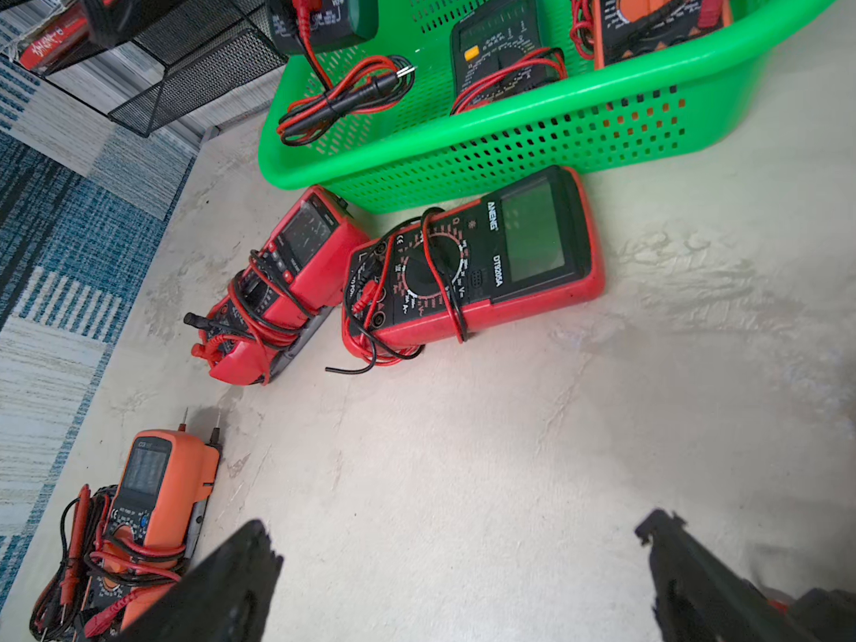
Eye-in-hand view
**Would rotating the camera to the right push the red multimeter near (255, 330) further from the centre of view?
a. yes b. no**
a

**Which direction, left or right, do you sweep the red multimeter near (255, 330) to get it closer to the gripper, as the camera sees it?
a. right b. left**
a

